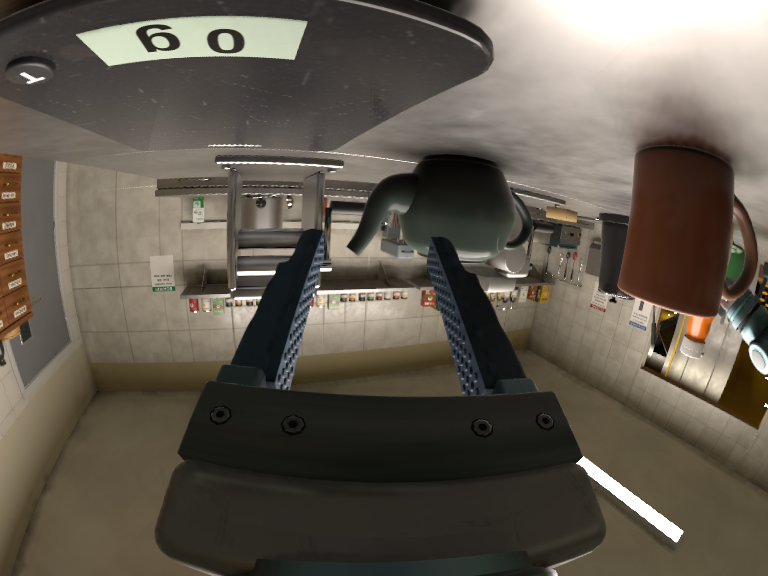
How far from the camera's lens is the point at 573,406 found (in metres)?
2.632

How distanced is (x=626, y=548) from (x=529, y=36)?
2372mm

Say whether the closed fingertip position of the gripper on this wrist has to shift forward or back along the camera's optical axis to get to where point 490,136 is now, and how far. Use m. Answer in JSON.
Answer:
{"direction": "forward", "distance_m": 0.048}

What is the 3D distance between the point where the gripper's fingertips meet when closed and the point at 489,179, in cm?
19.8

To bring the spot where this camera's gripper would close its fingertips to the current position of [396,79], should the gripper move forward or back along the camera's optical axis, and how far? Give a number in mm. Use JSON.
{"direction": "back", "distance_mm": 75}

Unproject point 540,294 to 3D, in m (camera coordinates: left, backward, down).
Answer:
(-1.842, -3.441, 0.077)

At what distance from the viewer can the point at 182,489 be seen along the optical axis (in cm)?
3.8

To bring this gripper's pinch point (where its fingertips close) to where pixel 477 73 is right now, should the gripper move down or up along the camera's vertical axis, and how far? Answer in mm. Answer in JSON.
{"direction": "up", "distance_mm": 43}

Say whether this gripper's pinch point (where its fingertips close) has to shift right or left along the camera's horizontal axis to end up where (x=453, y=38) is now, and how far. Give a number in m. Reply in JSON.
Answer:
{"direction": "right", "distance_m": 0.021}

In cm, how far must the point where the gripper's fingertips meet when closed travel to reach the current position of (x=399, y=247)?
217.3

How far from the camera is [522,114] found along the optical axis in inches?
5.95

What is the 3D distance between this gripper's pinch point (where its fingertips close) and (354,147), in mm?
202

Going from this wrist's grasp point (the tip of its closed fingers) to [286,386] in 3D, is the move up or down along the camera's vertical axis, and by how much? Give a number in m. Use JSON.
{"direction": "down", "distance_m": 0.050}

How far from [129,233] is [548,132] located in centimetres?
279.1

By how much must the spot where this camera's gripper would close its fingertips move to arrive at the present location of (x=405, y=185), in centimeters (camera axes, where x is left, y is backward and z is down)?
(-2.6, -15.2, -8.5)

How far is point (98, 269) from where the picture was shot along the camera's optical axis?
188.2 cm

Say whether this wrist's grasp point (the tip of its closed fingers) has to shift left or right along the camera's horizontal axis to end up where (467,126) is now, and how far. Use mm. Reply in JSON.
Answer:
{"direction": "right", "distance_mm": 62}

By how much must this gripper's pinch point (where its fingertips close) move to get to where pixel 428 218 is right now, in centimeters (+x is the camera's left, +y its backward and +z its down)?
(-4.9, -14.7, -4.8)

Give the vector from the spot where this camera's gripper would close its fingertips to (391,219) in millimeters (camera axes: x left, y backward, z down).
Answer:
(-59, -2152, -485)

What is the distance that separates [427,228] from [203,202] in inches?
90.40
